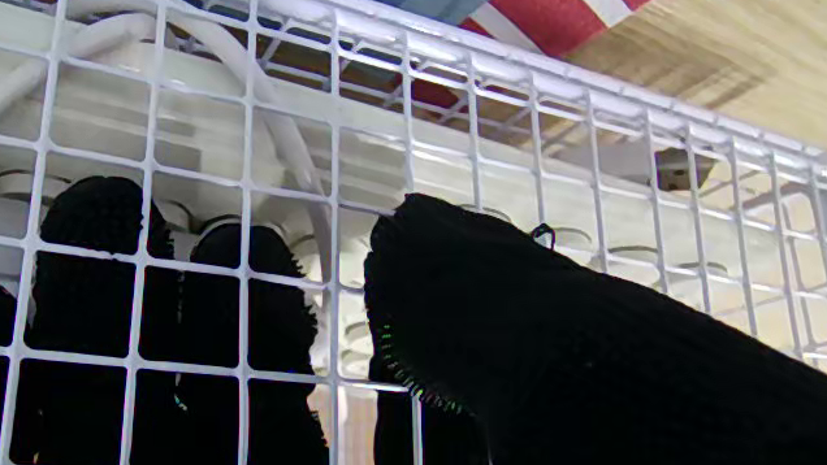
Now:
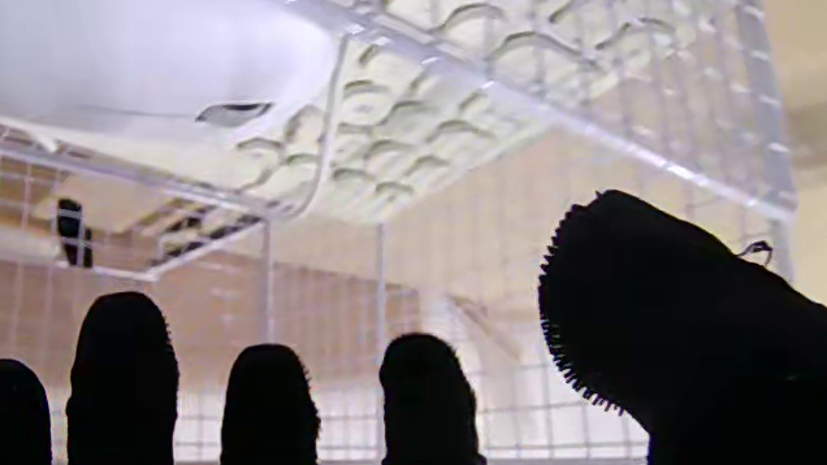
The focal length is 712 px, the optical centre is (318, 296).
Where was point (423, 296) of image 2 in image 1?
hidden
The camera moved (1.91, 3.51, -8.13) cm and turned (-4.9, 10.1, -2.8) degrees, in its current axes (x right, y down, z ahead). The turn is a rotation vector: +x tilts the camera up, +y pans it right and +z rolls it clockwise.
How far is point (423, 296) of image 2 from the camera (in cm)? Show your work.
Same point in image 1: hidden, so can't triangulate
Depth ~ 72.7 cm
